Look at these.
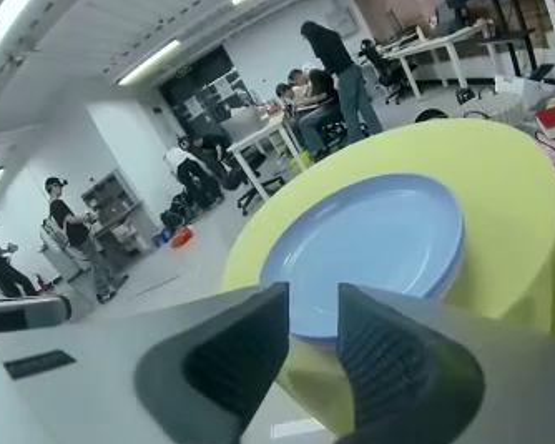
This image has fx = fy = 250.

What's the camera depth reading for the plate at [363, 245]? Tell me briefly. Depth: 0.31 m.
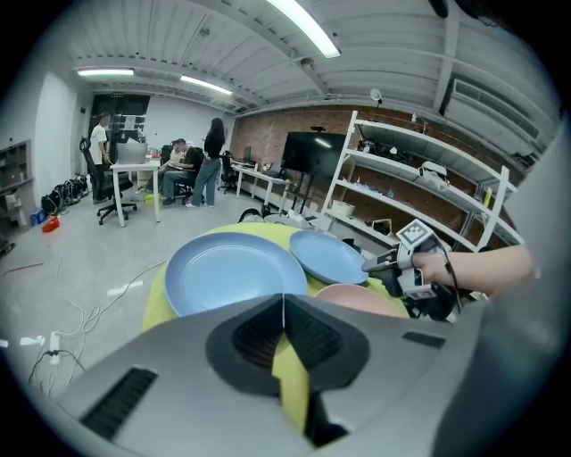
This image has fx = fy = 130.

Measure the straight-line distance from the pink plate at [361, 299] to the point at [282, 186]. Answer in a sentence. The distance is about 2.98 m.
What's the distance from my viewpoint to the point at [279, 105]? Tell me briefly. About 2.62 m from the camera.
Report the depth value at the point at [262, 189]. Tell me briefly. Somewhere near 3.40 m.
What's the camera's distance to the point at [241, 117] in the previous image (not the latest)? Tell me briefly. 2.23 m or so.
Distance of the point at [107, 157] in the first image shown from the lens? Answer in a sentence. It's about 3.37 m away.
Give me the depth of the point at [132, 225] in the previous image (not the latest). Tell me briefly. Looks like 3.49 m.
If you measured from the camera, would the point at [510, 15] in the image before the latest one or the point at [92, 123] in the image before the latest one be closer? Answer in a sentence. The point at [510, 15] in the image before the latest one is nearer.
